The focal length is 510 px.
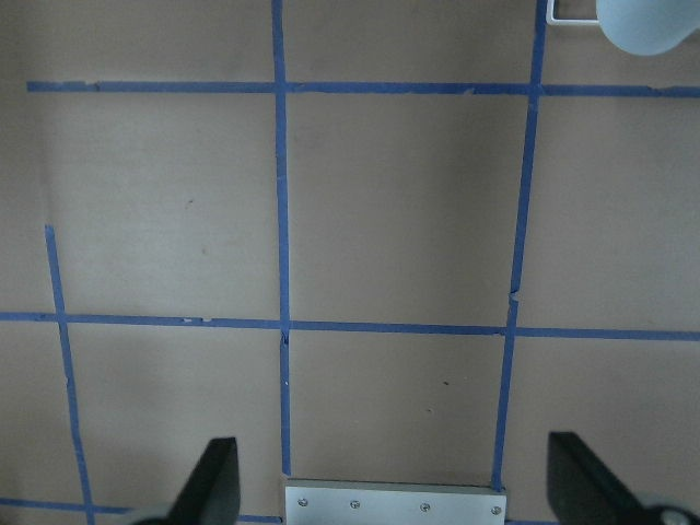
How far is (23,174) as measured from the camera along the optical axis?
51.6 cm

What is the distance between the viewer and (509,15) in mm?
459

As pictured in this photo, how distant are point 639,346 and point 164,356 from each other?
512mm

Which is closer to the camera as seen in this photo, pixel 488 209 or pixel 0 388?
pixel 488 209

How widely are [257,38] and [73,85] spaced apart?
0.615ft

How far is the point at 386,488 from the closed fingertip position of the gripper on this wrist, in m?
0.472

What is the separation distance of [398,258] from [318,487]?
0.287 m

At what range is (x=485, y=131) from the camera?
485 mm

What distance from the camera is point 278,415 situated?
573 mm

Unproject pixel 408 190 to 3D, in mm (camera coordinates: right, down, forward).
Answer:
(52, -68, 503)

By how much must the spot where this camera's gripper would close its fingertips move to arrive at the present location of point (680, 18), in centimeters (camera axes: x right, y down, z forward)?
(20.9, -22.4, 18.0)

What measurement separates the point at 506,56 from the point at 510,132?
69 mm

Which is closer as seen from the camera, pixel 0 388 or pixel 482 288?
pixel 482 288

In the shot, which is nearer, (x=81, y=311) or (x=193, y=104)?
(x=193, y=104)

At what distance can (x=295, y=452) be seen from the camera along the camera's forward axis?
0.584m

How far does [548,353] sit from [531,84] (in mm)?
275

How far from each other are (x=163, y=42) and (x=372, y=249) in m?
0.282

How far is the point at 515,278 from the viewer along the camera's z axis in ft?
1.705

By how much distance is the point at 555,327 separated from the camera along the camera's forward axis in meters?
0.531

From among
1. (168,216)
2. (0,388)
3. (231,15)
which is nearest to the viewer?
(231,15)

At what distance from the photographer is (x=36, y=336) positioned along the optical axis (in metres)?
0.562

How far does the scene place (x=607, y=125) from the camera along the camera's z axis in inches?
18.81

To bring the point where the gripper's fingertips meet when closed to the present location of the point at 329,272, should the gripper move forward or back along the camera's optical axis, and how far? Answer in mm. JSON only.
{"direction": "forward", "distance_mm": 368}

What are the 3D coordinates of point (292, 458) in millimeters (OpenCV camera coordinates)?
(-74, 232, 587)

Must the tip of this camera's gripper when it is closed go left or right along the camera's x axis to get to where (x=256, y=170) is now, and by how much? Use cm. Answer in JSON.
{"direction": "left", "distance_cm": 11.0}

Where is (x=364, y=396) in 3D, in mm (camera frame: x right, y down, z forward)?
(9, 152, 562)

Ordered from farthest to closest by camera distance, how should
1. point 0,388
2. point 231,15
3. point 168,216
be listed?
1. point 0,388
2. point 168,216
3. point 231,15
